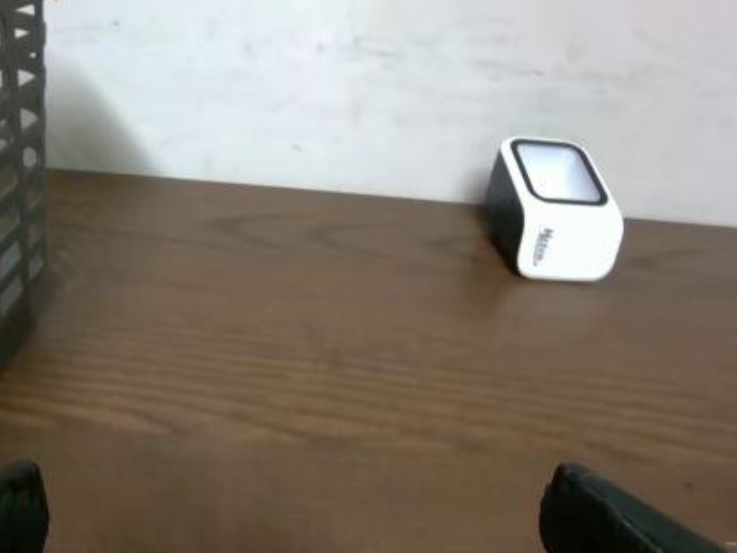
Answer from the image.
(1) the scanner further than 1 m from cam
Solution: no
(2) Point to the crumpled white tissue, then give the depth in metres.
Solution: No crumpled white tissue in view, so I can't say.
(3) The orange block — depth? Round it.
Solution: No orange block in view, so I can't say.
